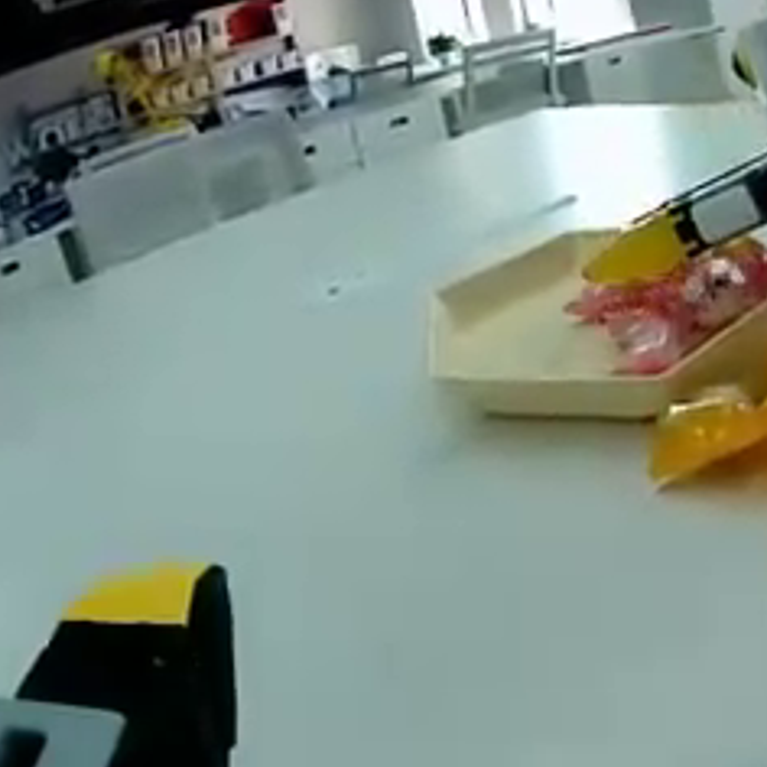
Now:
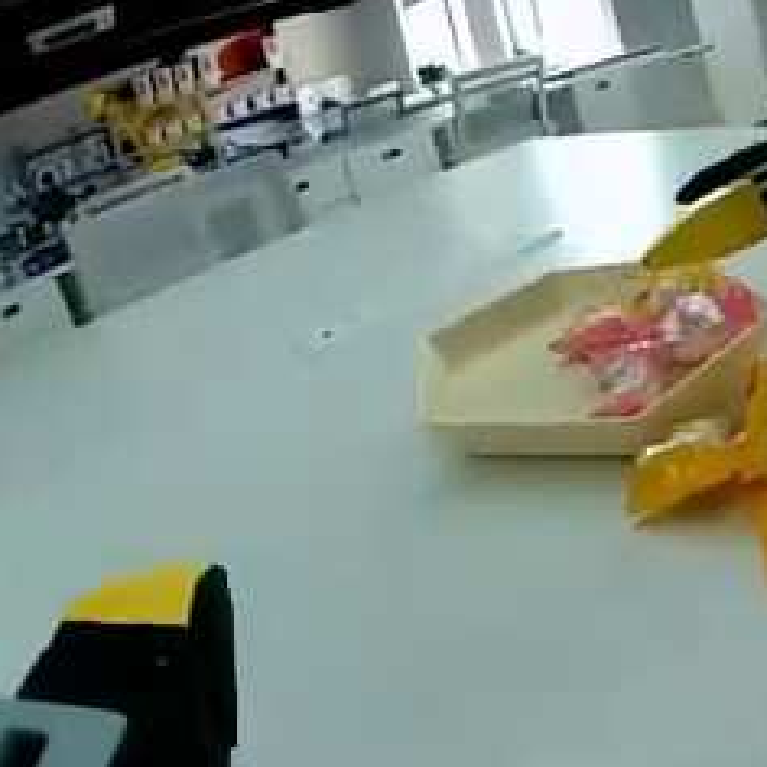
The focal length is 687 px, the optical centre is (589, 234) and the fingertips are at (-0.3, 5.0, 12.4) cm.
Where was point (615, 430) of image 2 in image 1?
[637, 389]
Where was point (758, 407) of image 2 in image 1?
out of view
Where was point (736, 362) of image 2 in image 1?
[760, 327]
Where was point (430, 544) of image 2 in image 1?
[441, 500]
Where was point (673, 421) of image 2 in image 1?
[697, 384]
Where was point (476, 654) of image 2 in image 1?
[487, 620]
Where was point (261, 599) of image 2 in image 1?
[262, 563]
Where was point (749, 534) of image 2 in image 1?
out of view
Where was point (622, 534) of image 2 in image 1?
[644, 497]
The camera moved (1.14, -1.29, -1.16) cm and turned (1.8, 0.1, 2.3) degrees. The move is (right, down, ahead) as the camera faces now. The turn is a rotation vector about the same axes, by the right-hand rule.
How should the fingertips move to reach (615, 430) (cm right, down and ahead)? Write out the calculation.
Match in image 1: (637, 389)
Lens distortion: small
Without the rotation = (637, 389) rotated by (-1.8, -0.1, -2.3) degrees = (643, 410)
Disparity in x = 643 - 615 = 28 px
Pixels from centre = 643 - 589 = 54 px
Depth = (focal length * move right - pixels from centre * move ahead) / disparity = (687 * 1.14 - 54 * (-1.16)) / 28 = (783.18 - (-62.64)) / 28 = 845.82 / 28 = 30.2 cm
Right of the camera ≈ 1.2 cm
Down from the camera ≈ 8.9 cm
Offset = (right, down, depth) - fingertips = (1.2, 8.9, 30.2) - (-0.3, 5.0, 12.4) = (1.5, 3.9, 17.8) cm
If I closed now, would that point be between the fingertips? no
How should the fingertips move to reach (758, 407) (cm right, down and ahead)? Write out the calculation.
Match in image 1: out of view, so can't triangulate
Estimated depth ≈ 30.8 cm
Right of the camera ≈ 7.9 cm
Down from the camera ≈ 8.1 cm
Offset = (right, down, depth) - fingertips = (7.9, 8.1, 30.8) - (-0.3, 5.0, 12.4) = (8.2, 3.1, 18.4) cm
If I closed now, would that point be between the fingertips? no
